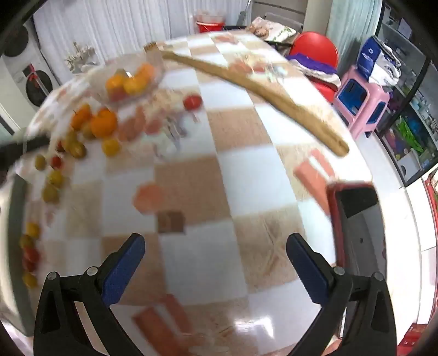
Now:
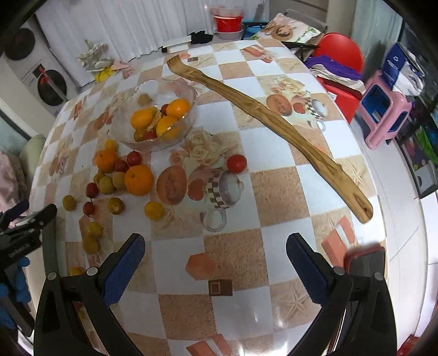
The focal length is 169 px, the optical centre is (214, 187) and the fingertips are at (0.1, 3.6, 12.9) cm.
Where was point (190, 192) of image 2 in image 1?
[146, 129]
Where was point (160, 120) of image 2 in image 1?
[130, 80]
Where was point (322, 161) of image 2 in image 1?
[282, 101]
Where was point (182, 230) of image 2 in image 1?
[134, 162]
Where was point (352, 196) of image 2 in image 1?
[319, 128]
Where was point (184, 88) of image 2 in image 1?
[153, 58]
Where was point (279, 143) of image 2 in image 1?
[237, 90]
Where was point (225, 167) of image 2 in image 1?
[182, 107]
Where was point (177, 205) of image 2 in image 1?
[133, 142]
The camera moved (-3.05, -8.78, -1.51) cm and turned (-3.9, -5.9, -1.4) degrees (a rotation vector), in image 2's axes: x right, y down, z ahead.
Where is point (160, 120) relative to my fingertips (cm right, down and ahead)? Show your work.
Match in image 1: (130, 80)
Lens distortion: too large to triangulate
Depth by eye ≈ 20.3 cm
Right of the camera ≈ -7.1 cm
Down from the camera ≈ -8.9 cm
Offset = (right, down, depth) − fingertips = (-7.1, -8.9, 20.3) − (0.1, 3.6, 12.9) = (-7.2, -12.5, 7.4) cm
Would the fingertips close on that exact spot? no
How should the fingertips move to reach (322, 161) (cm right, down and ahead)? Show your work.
Match in image 1: (282, 101)
Lens distortion: too large to triangulate
Depth by eye ≈ 18.0 cm
Right of the camera ≈ 13.7 cm
Down from the camera ≈ -3.2 cm
Offset = (right, down, depth) − fingertips = (13.7, -3.2, 18.0) − (0.1, 3.6, 12.9) = (13.6, -6.8, 5.1) cm
Would the fingertips close on that exact spot? no
